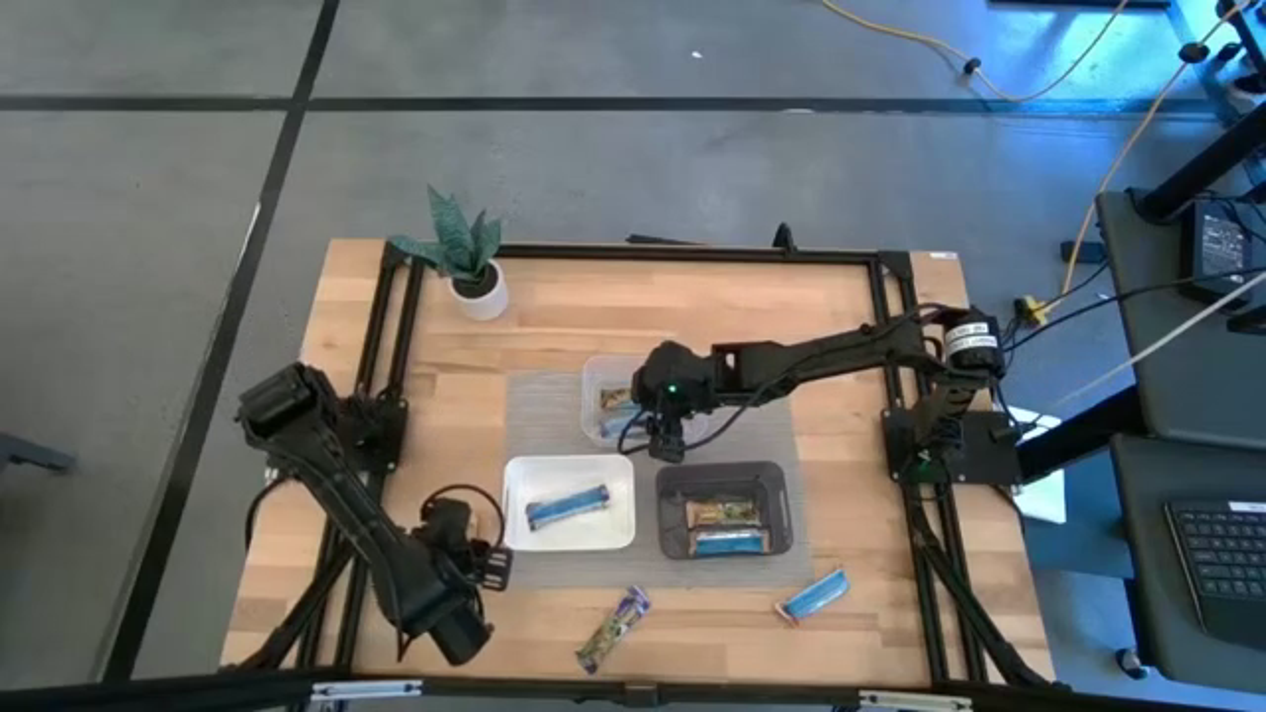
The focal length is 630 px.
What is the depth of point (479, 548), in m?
0.851
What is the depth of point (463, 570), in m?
0.848
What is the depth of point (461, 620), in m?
0.729
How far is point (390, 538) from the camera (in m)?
0.658
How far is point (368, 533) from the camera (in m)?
0.650
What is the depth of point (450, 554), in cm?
79.2
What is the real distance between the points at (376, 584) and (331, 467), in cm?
13.1
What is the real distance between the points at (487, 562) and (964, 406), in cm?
66.0
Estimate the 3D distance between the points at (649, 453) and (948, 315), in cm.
42.6
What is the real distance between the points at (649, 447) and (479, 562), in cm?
27.8
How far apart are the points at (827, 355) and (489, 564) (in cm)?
51.4
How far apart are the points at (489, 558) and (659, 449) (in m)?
0.272
